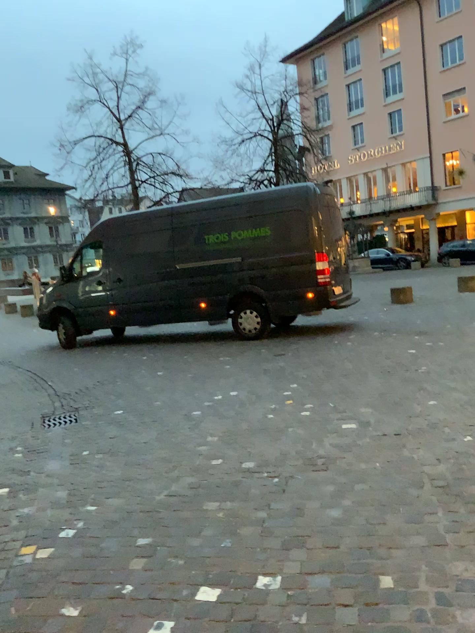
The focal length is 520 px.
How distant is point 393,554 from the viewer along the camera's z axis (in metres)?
2.36

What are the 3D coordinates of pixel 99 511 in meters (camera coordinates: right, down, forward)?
(-0.83, 1.22, 3.17)

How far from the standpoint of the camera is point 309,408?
487 cm

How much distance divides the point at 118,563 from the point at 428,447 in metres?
2.14

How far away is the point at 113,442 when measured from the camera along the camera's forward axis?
179 inches

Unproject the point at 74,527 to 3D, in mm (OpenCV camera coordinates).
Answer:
(-928, 1244, 3004)

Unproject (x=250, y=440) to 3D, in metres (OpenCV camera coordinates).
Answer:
(0.11, 1.04, 4.18)

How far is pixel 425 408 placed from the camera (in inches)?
173

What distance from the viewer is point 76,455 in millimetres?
4316

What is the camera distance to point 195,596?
2.22 metres

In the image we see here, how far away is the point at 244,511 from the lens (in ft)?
9.66

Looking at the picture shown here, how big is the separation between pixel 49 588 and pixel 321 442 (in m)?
2.15

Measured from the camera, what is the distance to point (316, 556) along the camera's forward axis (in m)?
2.42

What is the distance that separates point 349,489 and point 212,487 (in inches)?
33.7

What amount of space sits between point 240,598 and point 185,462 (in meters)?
1.73

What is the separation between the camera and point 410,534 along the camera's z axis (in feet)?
8.20
